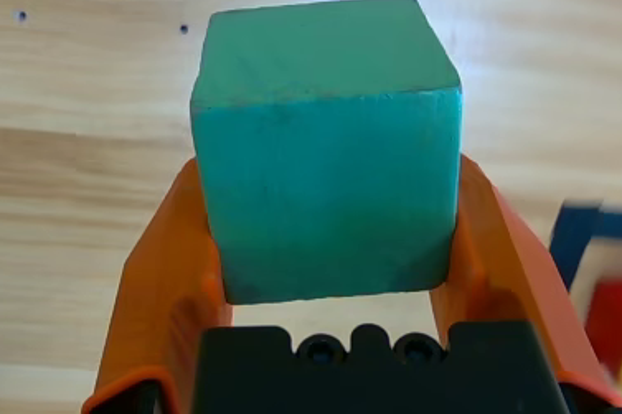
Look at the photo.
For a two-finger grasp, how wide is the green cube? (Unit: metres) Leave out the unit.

0.041

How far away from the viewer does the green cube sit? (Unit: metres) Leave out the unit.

0.100

